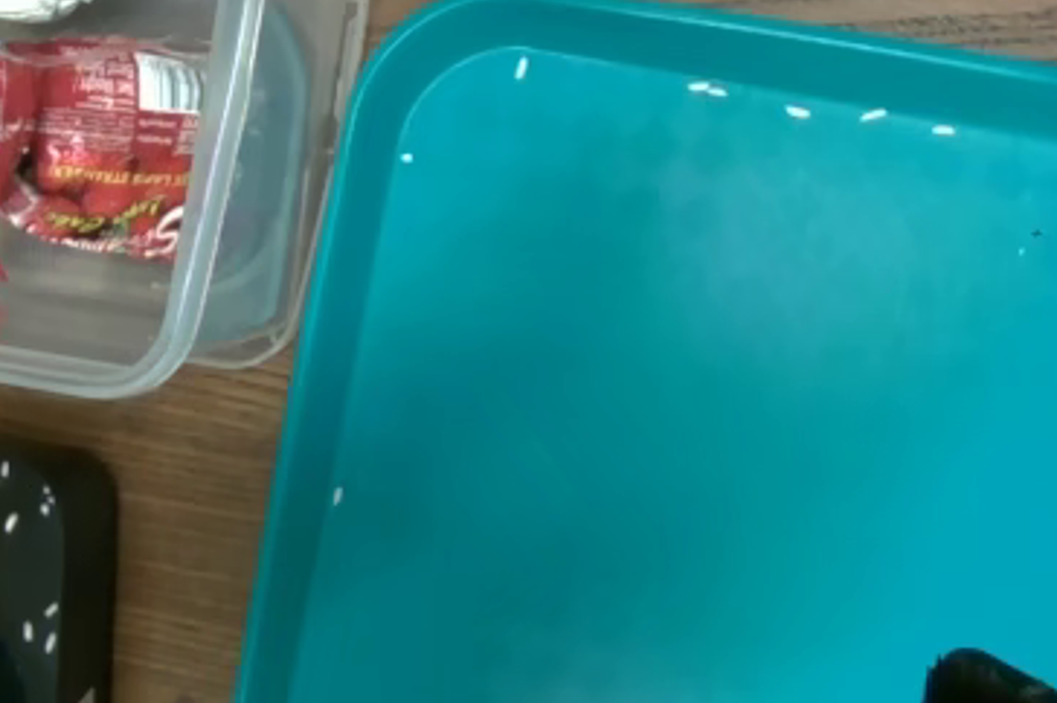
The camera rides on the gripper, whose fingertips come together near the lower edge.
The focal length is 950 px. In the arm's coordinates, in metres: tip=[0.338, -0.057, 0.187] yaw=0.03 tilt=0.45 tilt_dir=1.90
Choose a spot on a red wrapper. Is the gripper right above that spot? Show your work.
Red wrapper: pixel (50, 123)
Going straight down, the gripper lands at: (560, 450)
Gap right in the image ≈ -0.156 m
Gap up in the image ≈ 0.099 m
Image right, in the arm's axes = (cos(yaw), sin(yaw)) = (cos(0.03), sin(0.03)) = (1.000, 0.030)
Image up, in the arm's axes = (-sin(yaw), cos(yaw)) = (-0.030, 1.000)
Move = gap right × image right + gap up × image up = -0.156 × (1.000, 0.030) + 0.099 × (-0.030, 1.000) = (-0.159, 0.094) m
Target = tip + move = (0.338, -0.057) + (-0.159, 0.094) = (0.179, 0.037) m
Distance to move = √((-0.159)² + 0.094²) = 0.185 m
Lined up (within 0.02 m)? 0.185 ≥ 0.02, so no
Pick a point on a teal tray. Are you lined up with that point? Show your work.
Teal tray: pixel (852, 361)
Going straight down, the gripper lands at: (560, 450)
Gap right in the image ≈ 0.084 m
Gap up in the image ≈ 0.027 m
Image right, in the arm's axes = (cos(yaw), sin(yaw)) = (cos(0.03), sin(0.03)) = (1.000, 0.030)
Image up, in the arm's axes = (-sin(yaw), cos(yaw)) = (-0.030, 1.000)
Move = gap right × image right + gap up × image up = 0.084 × (1.000, 0.030) + 0.027 × (-0.030, 1.000) = (0.083, 0.030) m
Target = tip + move = (0.338, -0.057) + (0.083, 0.030) = (0.421, -0.027) m
Distance to move = √(0.083² + 0.030²) = 0.088 m
Lined up (within 0.02 m)? 0.088 ≥ 0.02, so no
